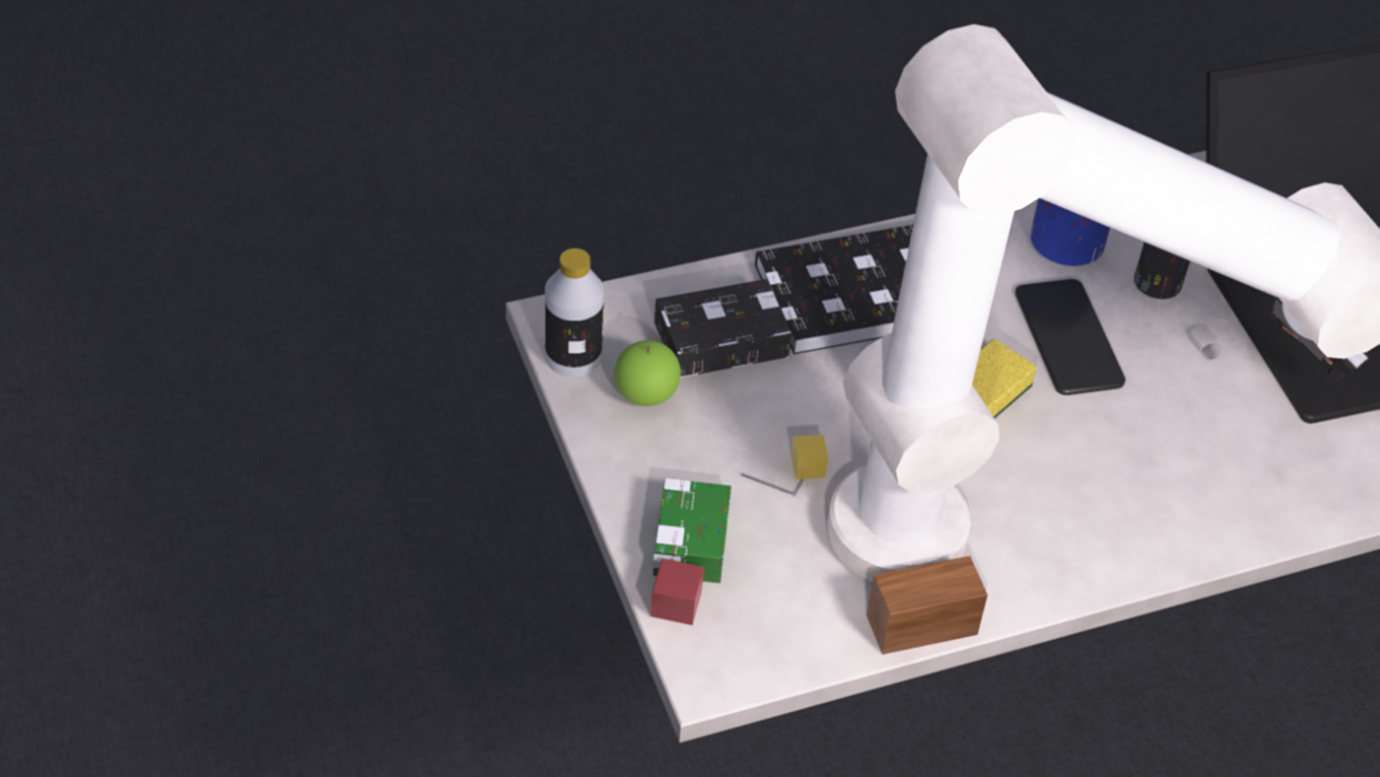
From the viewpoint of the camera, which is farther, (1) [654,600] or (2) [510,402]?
(2) [510,402]

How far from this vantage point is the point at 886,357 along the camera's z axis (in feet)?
6.636

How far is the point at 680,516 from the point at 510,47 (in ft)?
6.635

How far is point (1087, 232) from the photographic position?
239.9cm

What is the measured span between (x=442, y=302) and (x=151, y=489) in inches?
22.41

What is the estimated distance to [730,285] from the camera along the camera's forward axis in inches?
92.33

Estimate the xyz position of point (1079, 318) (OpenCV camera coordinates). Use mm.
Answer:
(421, -75, 2380)

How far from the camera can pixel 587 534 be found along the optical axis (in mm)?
3256

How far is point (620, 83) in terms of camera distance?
393.7cm

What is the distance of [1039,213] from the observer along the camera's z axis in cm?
242.2

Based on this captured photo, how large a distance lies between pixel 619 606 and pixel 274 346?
0.736m

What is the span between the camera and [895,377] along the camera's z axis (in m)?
1.977

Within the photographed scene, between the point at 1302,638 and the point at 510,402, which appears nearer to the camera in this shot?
the point at 1302,638

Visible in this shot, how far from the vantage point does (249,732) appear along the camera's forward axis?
300.1 centimetres

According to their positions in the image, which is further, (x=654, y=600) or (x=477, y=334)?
(x=477, y=334)

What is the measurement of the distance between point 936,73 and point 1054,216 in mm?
671

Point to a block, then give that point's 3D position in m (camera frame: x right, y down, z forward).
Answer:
(809,457), at (0.119, 0.068, 2.201)

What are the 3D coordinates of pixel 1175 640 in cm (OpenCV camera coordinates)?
(70.0, 36.3, 318.2)
